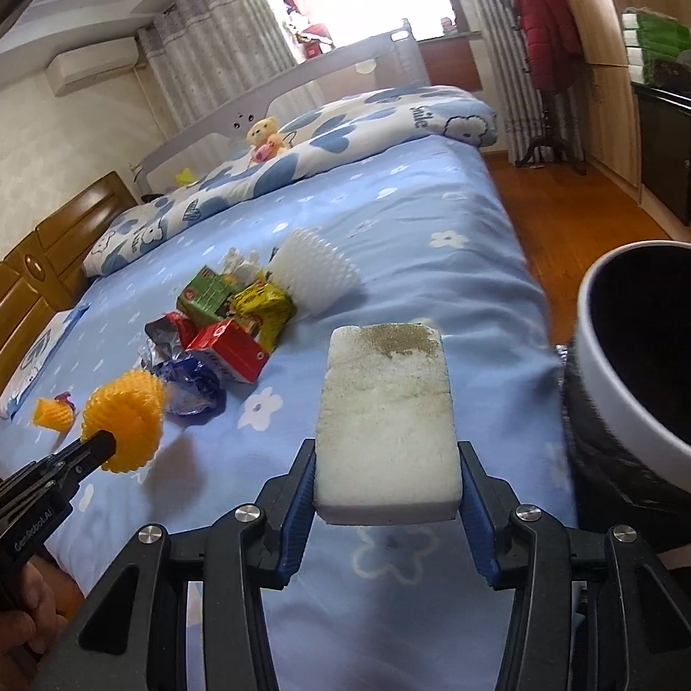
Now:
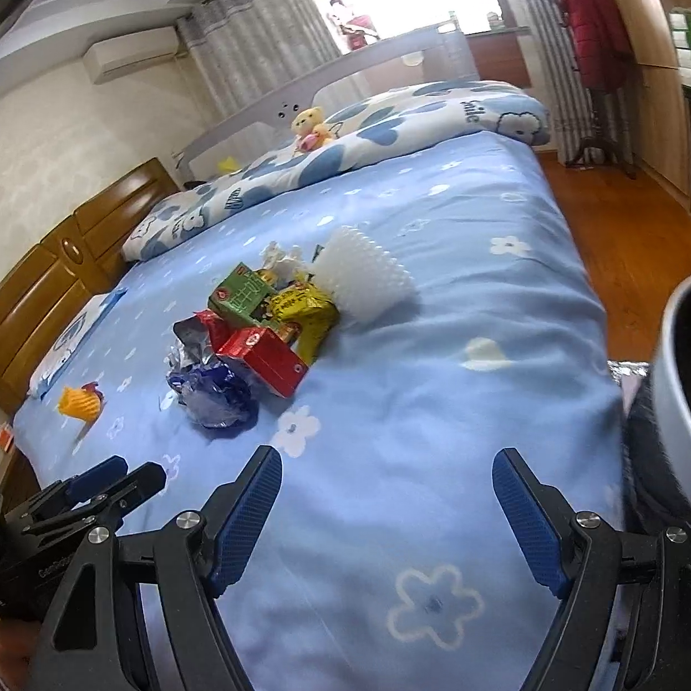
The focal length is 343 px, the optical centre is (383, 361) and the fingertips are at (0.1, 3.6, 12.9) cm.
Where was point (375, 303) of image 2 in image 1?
[326, 295]
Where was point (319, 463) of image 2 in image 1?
[283, 434]
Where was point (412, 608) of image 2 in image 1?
[372, 547]
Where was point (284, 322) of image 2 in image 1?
[247, 316]
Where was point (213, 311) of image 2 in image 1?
[181, 311]
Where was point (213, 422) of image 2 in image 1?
[186, 410]
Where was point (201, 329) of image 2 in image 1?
[170, 330]
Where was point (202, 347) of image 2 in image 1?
[171, 346]
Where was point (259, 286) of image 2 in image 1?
[222, 287]
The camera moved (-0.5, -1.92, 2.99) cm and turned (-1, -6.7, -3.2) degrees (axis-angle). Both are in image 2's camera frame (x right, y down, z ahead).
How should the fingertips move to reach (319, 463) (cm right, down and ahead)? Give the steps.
Match in image 1: (283, 434)
Lens distortion: small
Corrected for the turn = (283, 434) rotated by (1, 6.7, 3.2) degrees = (322, 421)
Disparity in y = 421 - 463 = -42 px
Pixels from centre = 421 - 361 = 60 px
Depth = (focal length * move down - pixels from centre * move ahead) / disparity = (343 * (-1.92) - 60 * 2.99) / (-42) = (-658.56 - 179.4) / (-42) = -837.96 / (-42) = 20.0 cm
Right of the camera ≈ -3.9 cm
Down from the camera ≈ 6.2 cm
From the fingertips = (right, down, depth) - fingertips = (-3.9, 6.2, 20.0) - (0.1, 3.6, 12.9) = (-4.0, 2.6, 7.1) cm
If I closed now, would that point be between the fingertips? no
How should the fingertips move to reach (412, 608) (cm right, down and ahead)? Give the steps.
Match in image 1: (372, 547)
Lens distortion: too large to triangulate
Depth ≈ 12.3 cm
Right of the camera ≈ 1.3 cm
Down from the camera ≈ 11.0 cm
From the fingertips = (right, down, depth) - fingertips = (1.3, 11.0, 12.3) - (0.1, 3.6, 12.9) = (1.2, 7.4, -0.6) cm
If I closed now, would that point be between the fingertips? no
